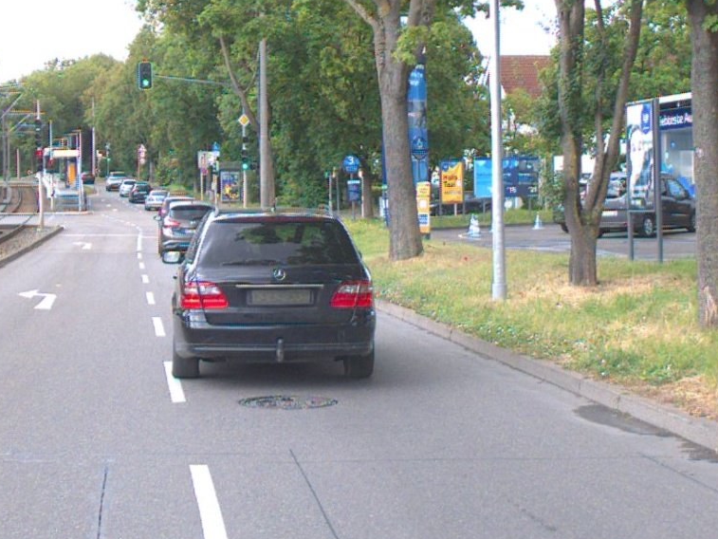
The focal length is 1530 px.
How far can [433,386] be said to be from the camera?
13.2 metres

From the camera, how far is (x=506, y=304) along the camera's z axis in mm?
19074

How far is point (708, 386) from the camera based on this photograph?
449 inches

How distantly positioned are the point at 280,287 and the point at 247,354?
59 cm

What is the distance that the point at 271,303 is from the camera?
12.4 m

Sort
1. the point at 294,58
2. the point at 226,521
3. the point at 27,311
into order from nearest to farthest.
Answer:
the point at 226,521 → the point at 27,311 → the point at 294,58

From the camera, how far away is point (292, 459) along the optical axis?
376 inches

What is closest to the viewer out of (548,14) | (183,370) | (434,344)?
(183,370)

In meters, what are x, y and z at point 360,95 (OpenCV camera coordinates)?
(0.07, -6.67, 61.50)

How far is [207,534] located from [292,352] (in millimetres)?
4907

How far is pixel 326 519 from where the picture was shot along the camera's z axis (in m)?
7.59

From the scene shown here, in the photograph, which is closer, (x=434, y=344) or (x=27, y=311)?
(x=434, y=344)

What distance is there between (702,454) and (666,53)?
57.0 m

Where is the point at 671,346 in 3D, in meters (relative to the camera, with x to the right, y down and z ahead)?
(2.55, 0.60, 12.72)

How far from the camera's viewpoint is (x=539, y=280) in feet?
72.3

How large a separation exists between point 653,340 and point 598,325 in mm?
1921

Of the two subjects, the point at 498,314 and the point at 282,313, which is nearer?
the point at 282,313

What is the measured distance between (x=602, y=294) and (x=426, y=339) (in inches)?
99.6

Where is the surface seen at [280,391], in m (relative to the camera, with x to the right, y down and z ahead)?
(-0.66, 0.96, 12.72)

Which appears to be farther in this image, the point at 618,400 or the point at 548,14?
the point at 548,14

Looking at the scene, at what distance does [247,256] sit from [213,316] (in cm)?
56

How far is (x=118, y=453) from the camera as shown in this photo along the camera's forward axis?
9.54 meters

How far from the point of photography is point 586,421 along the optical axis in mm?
11114
